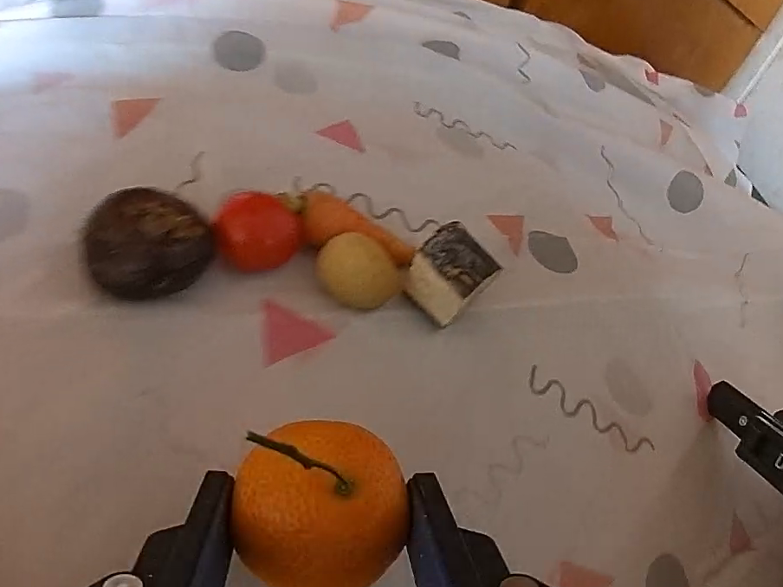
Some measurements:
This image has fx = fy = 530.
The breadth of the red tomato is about 3 cm.
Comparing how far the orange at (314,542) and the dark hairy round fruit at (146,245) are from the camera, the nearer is the orange.
